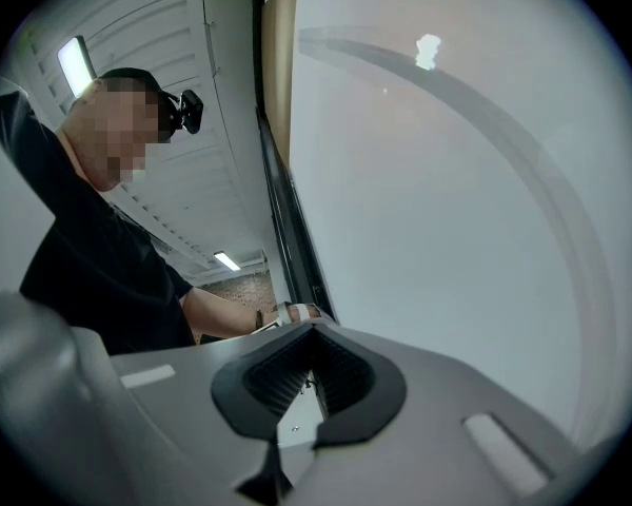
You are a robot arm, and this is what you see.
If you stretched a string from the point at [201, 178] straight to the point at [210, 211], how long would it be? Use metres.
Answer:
0.653 metres
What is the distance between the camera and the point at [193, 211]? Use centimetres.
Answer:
195.0 centimetres
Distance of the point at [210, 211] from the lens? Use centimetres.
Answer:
207.9 centimetres
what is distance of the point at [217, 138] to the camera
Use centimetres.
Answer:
113.7 centimetres
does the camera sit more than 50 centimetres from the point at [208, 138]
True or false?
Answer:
True
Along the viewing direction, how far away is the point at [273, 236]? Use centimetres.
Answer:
325.7 centimetres
